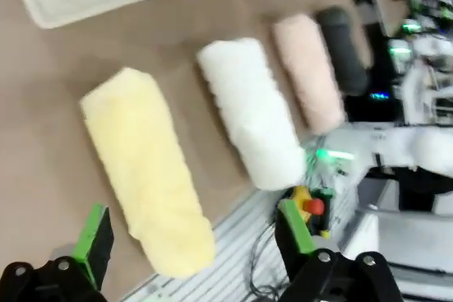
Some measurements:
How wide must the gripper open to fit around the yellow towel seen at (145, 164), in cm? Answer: approximately 7.8 cm
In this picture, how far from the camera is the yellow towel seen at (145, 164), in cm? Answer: approximately 27.5 cm
